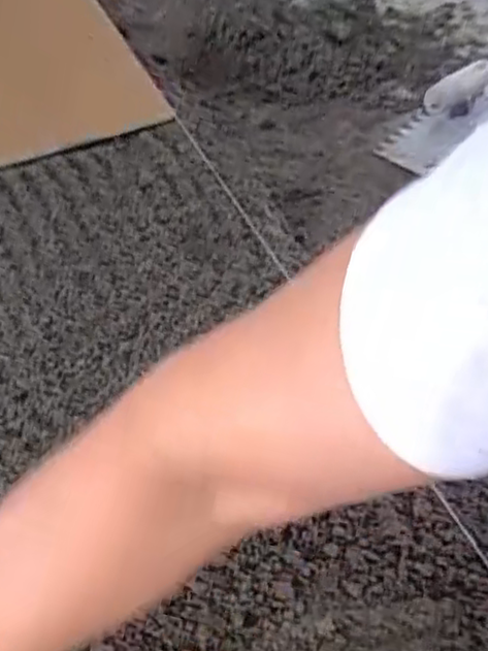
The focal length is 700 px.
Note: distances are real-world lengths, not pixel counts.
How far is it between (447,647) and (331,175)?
629 mm

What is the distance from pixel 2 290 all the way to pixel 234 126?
1.466 feet

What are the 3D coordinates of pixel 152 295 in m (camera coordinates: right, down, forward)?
(-0.091, -0.025, 0.694)

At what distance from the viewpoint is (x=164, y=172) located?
32.72 inches

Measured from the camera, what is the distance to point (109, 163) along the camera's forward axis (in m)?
0.836

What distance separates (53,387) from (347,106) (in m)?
0.613

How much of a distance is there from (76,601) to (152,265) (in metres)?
0.471

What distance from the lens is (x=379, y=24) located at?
1.183 metres

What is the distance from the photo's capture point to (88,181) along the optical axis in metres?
0.821

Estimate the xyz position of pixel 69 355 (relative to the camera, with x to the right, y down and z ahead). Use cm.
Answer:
(-16.1, 2.9, 63.6)

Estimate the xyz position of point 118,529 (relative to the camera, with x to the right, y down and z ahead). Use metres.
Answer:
(-0.053, 0.085, 0.277)

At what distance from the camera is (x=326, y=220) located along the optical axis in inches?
34.54

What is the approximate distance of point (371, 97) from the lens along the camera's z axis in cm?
103.4

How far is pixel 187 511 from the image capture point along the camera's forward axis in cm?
27.7

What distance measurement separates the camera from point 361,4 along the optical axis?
1.241m

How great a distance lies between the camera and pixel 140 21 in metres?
1.160
